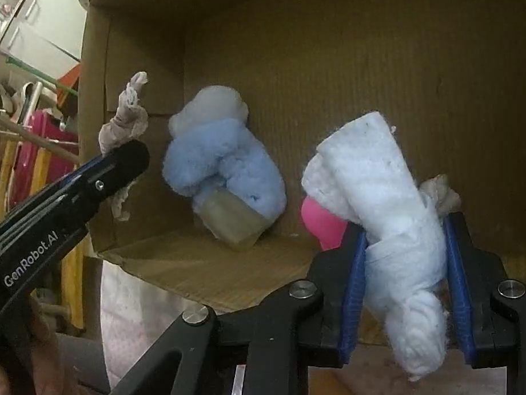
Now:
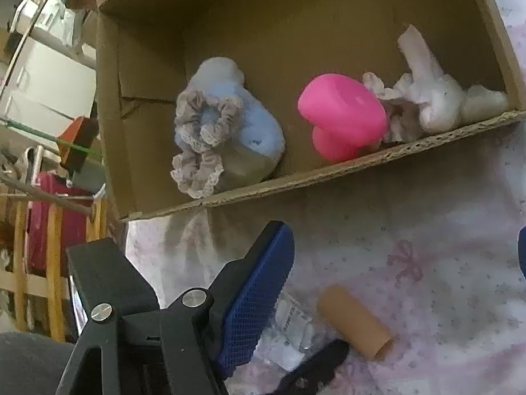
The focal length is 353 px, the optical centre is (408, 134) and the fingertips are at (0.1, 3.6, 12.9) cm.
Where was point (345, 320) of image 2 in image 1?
out of view
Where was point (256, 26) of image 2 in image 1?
[270, 51]
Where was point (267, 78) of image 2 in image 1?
[275, 118]
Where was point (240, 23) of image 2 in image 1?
[252, 42]
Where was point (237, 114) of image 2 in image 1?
[234, 161]
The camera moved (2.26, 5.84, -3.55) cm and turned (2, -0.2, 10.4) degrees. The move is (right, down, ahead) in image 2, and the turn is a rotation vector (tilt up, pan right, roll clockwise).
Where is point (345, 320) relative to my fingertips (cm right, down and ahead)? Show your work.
Match in image 1: out of view, so can't triangulate
Depth by eye ≈ 18.3 cm
Right of the camera ≈ -3.7 cm
Down from the camera ≈ 10.8 cm
Offset = (right, down, depth) − fingertips = (-3.7, 10.8, 18.3) − (0.1, 3.6, 12.9) = (-3.8, 7.2, 5.4) cm
Between the fingers? no
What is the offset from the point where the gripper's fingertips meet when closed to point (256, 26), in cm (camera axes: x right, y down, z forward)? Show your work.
Match in image 1: (270, 51)
Lens distortion: too large to triangulate
Depth by eye ≈ 26.5 cm
Right of the camera ≈ -12.7 cm
Down from the camera ≈ -9.1 cm
Offset = (right, down, depth) − fingertips = (-12.7, -9.1, 26.5) − (0.1, 3.6, 12.9) = (-12.8, -12.7, 13.6) cm
Between the fingers? no
